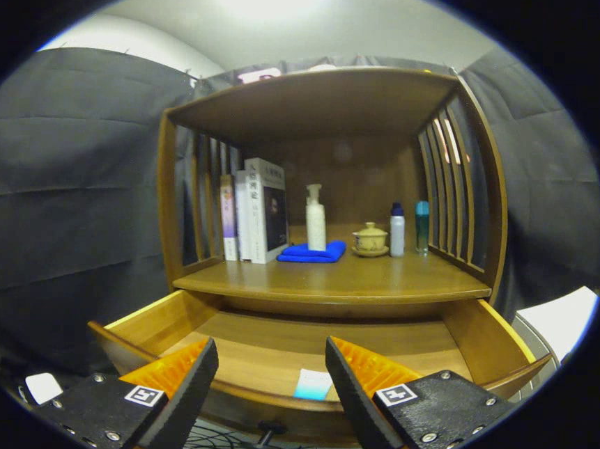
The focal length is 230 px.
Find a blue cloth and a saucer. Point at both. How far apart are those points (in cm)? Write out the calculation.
Blue cloth: at (296, 254), depth ≈ 49.2 cm
Saucer: at (362, 252), depth ≈ 46.7 cm
Difference across the image ≈ 14.2 cm
Depth difference = 49.2 − 46.7 = 2.5 cm
Total distance = √(difference across the image² + depth difference²) = √(14.2² + 2.5²) = 14.4 cm
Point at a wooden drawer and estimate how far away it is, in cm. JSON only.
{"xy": [185, 317], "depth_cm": 36.6}
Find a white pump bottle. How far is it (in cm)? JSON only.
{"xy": [315, 214], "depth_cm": 50.7}
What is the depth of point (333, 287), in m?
0.310
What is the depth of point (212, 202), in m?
0.502
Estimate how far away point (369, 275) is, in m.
0.344
